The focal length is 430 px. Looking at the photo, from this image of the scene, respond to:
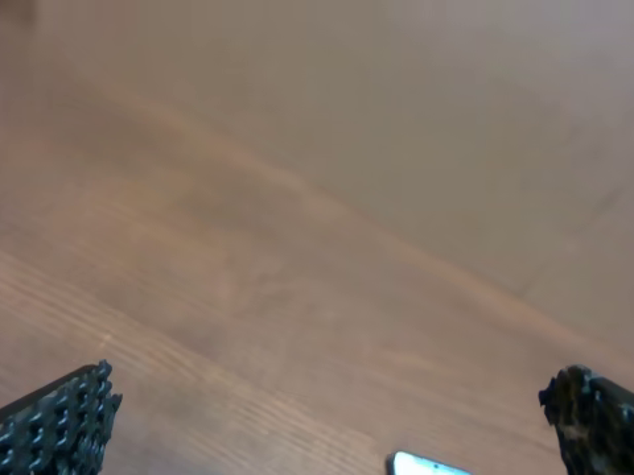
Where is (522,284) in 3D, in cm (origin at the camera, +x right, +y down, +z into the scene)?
(31.1, 7.1, 64.8)

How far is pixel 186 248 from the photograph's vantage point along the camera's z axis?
39.2 centimetres

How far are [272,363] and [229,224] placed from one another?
173 millimetres

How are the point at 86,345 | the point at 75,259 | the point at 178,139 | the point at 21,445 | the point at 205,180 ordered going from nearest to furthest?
the point at 21,445 < the point at 86,345 < the point at 75,259 < the point at 205,180 < the point at 178,139

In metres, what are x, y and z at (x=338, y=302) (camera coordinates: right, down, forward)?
(0.022, 0.066, 0.432)

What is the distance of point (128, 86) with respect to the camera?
1.988 ft

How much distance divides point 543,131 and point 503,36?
130 mm

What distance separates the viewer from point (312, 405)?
318 mm

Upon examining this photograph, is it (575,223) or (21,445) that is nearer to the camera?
(21,445)

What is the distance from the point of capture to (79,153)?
1.418 feet

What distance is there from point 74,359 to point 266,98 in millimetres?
430

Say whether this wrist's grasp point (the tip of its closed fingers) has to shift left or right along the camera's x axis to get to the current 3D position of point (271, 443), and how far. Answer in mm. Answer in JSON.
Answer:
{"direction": "left", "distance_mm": 29}

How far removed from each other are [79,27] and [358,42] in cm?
38.7

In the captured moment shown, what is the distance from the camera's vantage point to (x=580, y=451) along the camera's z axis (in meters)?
0.085

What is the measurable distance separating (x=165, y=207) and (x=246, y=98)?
24.1 cm

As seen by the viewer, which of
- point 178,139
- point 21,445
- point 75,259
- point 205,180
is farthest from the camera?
point 178,139

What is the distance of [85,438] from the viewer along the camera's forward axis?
81 mm

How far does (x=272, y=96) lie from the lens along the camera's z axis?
58.8cm

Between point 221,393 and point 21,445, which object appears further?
point 221,393

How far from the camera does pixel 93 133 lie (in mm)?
472

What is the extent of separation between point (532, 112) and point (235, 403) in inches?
19.52

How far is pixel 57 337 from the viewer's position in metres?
0.270

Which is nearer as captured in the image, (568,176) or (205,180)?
(205,180)

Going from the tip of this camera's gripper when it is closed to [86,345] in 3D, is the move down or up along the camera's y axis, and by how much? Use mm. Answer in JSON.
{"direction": "down", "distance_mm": 35}

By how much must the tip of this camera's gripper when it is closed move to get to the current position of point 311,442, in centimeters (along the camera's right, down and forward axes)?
(-0.3, 10.6, 19.7)

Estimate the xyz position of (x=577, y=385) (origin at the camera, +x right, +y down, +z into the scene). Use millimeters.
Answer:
(53, 30, 86)

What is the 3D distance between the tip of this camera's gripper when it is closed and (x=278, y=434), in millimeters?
215
